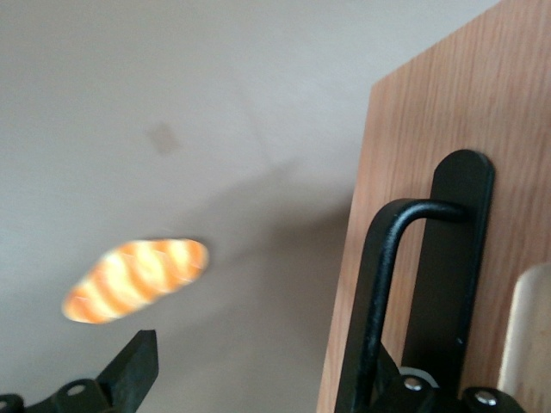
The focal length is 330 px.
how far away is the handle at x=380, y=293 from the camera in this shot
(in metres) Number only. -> 0.114
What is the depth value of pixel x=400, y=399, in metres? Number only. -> 0.094
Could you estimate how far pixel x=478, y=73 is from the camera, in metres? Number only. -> 0.145
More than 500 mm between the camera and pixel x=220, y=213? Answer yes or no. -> No.
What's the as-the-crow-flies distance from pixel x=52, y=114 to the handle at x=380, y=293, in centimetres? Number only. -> 34.1
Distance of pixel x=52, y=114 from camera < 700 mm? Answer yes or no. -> Yes.
